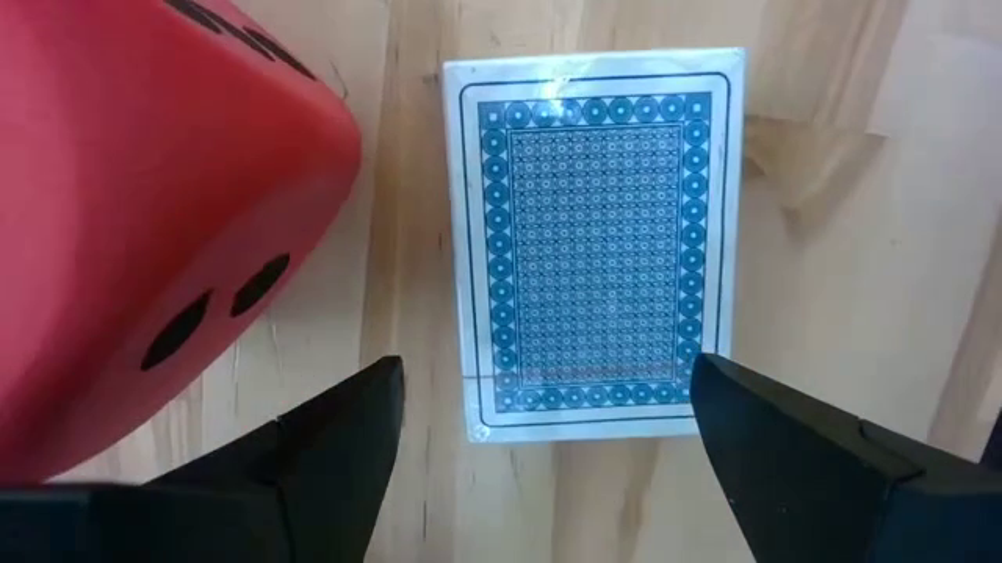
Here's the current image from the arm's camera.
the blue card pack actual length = 0.092 m
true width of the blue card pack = 0.065 m
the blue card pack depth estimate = 0.117 m
